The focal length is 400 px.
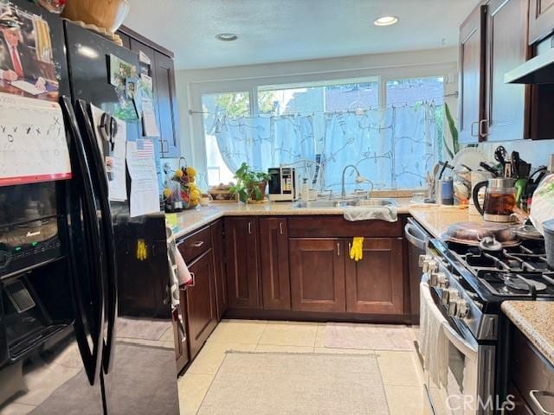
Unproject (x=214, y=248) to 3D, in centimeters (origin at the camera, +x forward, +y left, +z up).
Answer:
(283, 45, -29)

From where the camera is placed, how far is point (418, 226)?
2361mm

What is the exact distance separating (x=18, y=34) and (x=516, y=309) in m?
1.35

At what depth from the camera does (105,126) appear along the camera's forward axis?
3.87ft

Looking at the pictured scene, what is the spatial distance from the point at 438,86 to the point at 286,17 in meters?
1.64

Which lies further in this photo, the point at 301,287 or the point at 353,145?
the point at 353,145

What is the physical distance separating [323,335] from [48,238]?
2196mm

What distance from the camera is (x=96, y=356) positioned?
44.2 inches

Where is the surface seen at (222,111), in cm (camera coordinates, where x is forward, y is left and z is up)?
(379, 52, 92)

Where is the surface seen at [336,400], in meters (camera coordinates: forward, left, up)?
(2.07, -0.31, -1.01)

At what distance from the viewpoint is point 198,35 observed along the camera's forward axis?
2.77 m

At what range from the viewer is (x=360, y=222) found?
2826 millimetres

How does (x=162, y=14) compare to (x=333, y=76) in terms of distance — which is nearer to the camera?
(x=162, y=14)

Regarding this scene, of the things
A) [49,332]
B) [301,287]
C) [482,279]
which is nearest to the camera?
[49,332]

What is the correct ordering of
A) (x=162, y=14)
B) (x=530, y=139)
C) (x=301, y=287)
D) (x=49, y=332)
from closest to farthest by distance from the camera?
(x=49, y=332), (x=530, y=139), (x=162, y=14), (x=301, y=287)

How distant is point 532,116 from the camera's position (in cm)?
161

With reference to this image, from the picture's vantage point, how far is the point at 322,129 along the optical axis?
3.58m

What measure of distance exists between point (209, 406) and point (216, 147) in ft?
8.08

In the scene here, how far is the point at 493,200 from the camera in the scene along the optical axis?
193 centimetres

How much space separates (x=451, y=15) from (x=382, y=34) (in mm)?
494

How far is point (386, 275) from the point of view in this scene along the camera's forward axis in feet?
9.31

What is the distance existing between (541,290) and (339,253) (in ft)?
5.98

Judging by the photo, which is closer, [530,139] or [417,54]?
[530,139]
